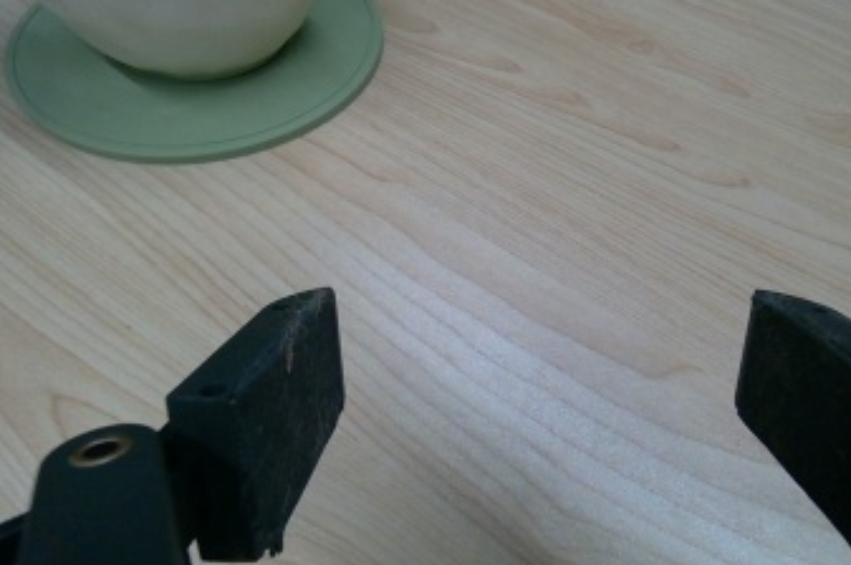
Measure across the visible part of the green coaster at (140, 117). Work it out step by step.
Physical size: about 14.4 cm
Edges: (11, 86), (370, 79)
Size in pixels = sqrt((370 - 11)^2 + (86 - 79)^2) = 359 px
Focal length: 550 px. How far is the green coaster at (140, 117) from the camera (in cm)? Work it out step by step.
Distance from the camera = focal length * physical size / size in pixels = 550 * 14.4 / 359 = 22.1 cm
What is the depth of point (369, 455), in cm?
16.1
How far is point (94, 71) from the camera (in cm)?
23.0
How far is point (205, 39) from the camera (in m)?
0.199
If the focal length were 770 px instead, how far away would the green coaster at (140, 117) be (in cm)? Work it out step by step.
Distance from the camera = focal length * physical size / size in pixels = 770 * 14.4 / 359 = 30.9 cm
